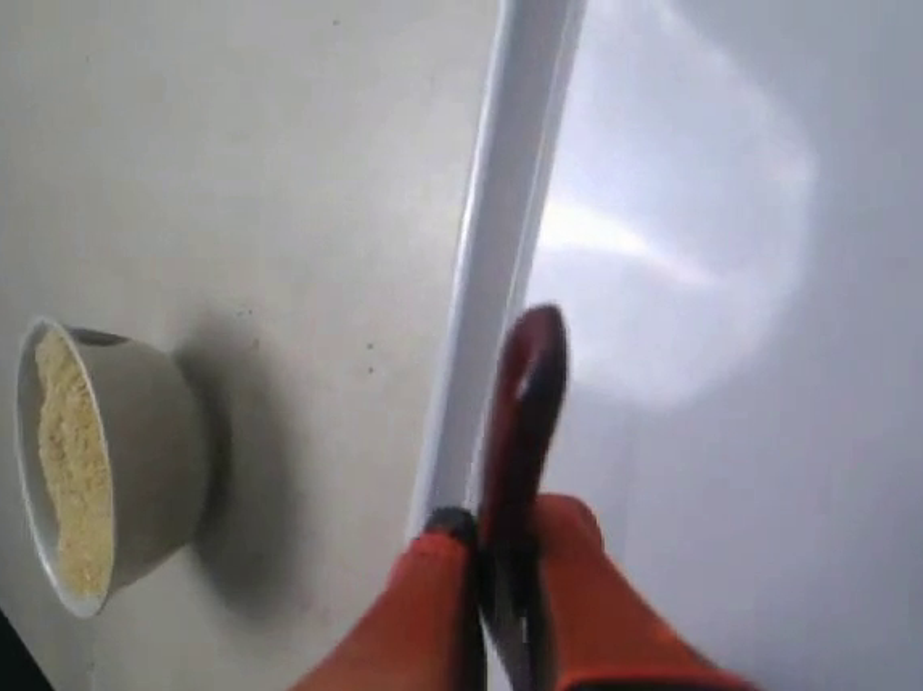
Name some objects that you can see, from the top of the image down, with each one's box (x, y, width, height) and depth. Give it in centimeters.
white cup: [16, 318, 195, 299]; 31.0 cm
yellow crumbs: [35, 331, 79, 265]; 34.7 cm

